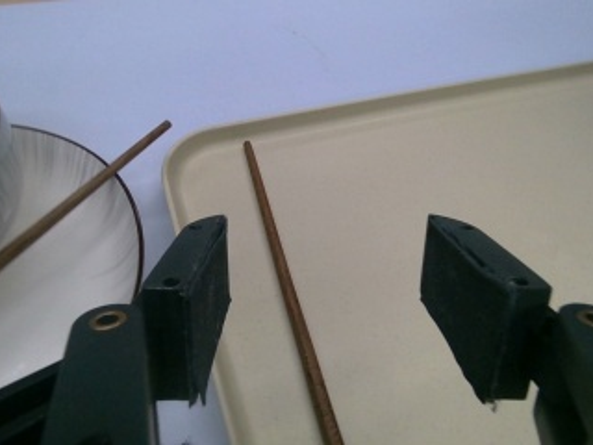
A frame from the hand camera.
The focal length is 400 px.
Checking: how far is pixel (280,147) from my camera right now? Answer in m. 0.246 m
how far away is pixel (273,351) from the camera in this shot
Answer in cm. 16.9 cm
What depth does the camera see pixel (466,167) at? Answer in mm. 250 mm
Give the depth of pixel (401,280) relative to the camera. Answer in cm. 19.6 cm
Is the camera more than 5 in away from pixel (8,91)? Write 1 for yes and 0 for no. 1
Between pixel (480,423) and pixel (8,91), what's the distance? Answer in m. 0.327 m
